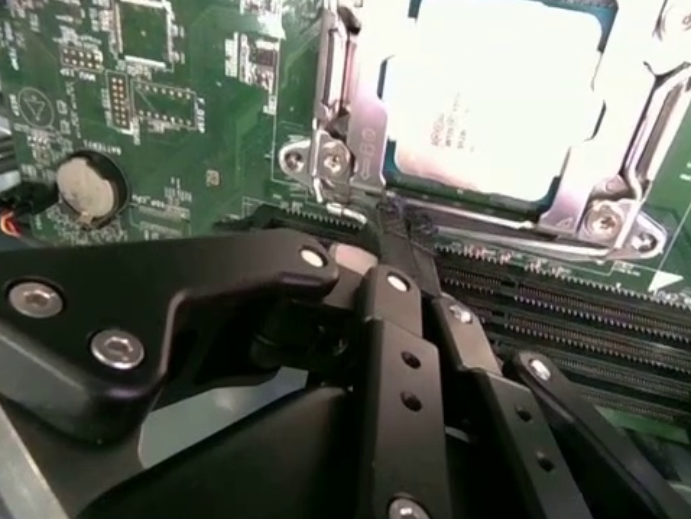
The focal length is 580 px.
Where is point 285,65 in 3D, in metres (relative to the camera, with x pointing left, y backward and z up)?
(0.015, -0.149, 0.050)

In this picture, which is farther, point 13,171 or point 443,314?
point 13,171

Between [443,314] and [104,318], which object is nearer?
[104,318]

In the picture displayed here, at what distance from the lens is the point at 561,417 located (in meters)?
0.105

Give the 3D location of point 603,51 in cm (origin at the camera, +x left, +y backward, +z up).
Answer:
(-5.5, -12.2, 4.4)

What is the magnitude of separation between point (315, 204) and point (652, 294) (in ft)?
0.310

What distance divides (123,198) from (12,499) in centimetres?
12.9

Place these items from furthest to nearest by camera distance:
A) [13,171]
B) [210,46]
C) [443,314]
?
[13,171] → [210,46] → [443,314]

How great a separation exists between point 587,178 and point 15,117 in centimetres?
16.9

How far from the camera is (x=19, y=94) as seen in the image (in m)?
0.176

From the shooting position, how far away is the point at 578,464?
0.099m

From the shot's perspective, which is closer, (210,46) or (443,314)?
(443,314)

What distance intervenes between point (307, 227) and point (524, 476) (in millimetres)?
105

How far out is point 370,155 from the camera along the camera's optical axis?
5.78 inches

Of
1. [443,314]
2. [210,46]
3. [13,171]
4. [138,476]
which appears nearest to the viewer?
[138,476]

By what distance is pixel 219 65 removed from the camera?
154mm

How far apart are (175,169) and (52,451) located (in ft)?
0.396

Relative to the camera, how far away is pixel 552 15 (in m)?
0.120

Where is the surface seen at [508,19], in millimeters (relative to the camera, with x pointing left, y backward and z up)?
(-35, -123, 51)

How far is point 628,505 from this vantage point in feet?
0.297

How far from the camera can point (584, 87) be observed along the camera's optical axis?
126 millimetres

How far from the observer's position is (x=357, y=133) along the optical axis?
0.145 m

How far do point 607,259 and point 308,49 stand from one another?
93 mm
